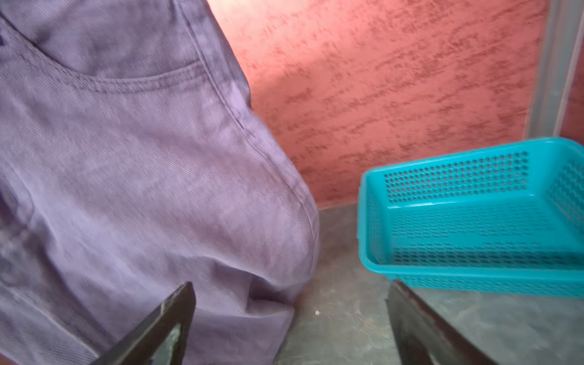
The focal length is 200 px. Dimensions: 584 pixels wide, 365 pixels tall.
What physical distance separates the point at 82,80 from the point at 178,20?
0.085 m

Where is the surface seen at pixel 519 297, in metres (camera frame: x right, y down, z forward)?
(0.352, 0.171, 0.314)

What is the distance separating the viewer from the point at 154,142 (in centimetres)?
17.4

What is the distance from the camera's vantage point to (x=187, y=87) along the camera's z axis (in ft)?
0.600

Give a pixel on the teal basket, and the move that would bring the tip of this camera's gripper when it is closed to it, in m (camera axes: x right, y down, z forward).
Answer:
[474,274], offset (0.244, 0.069, 0.174)

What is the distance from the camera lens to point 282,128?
54.2 centimetres

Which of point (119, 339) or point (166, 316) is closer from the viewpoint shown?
point (166, 316)

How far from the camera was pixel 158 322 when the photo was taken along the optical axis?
0.231 feet

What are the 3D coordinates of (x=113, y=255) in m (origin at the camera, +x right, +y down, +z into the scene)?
(-0.146, 0.061, 0.171)

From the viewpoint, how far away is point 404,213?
1.645 ft

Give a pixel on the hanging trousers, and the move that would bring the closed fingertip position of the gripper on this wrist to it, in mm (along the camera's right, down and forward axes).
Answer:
[126,174], offset (-130, -53, 73)

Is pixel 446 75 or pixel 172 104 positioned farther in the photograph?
pixel 446 75

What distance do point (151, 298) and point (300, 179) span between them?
17.6 centimetres

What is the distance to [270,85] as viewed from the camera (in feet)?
1.591

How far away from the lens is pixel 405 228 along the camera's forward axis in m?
0.473

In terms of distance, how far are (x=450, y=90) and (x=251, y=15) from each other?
0.440 meters

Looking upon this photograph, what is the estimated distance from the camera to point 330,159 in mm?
571

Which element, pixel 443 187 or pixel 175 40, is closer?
pixel 175 40
